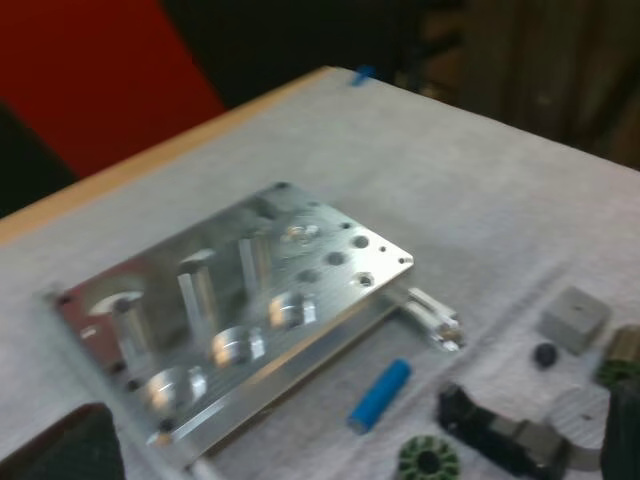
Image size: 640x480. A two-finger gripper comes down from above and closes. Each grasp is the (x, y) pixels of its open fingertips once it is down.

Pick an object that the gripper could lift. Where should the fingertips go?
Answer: [[170, 305], [226, 290]]

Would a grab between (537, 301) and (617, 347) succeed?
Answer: No

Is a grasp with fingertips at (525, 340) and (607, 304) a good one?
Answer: Yes

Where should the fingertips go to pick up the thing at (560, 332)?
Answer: [[533, 317], [590, 355]]

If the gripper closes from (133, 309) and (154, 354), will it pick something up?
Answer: Yes

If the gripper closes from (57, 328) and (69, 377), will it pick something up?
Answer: No

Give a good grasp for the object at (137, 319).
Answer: [[90, 352], [175, 319]]

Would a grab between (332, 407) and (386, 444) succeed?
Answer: Yes

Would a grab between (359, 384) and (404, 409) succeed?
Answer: Yes

